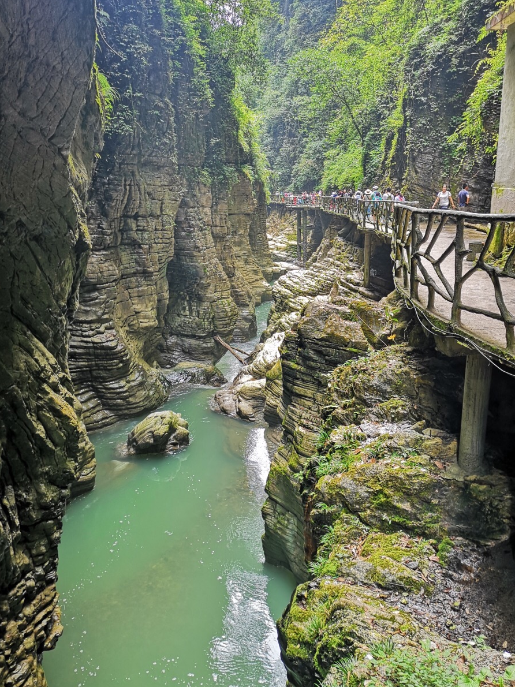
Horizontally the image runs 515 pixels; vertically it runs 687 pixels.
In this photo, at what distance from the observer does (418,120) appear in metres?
18.6

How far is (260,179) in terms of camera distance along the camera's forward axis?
1247 inches

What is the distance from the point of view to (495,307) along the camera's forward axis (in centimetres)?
500

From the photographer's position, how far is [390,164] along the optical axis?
2216 centimetres

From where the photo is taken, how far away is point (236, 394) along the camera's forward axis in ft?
58.7

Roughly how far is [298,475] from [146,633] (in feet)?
14.2

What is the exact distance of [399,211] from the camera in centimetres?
764

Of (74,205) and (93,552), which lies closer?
(74,205)

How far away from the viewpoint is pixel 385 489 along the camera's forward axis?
4979 mm

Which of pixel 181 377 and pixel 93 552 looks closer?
pixel 93 552

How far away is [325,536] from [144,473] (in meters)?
9.94

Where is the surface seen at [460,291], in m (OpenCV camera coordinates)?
(1.90, -0.49, 4.16)

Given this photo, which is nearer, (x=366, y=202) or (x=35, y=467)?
(x=35, y=467)

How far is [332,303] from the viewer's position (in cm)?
1070

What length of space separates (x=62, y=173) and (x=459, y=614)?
6.94 metres

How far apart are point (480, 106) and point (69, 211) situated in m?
13.8

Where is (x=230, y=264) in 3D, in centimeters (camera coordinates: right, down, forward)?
(-159, -467, 2629)

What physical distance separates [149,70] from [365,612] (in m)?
18.8

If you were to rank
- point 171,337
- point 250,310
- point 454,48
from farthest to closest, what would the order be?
1. point 250,310
2. point 171,337
3. point 454,48

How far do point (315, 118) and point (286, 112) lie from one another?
31.1 ft

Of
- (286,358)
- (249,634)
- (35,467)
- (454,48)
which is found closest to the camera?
(35,467)

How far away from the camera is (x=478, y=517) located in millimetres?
4516

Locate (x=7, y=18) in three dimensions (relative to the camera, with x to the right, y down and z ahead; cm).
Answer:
(-269, -350, 474)
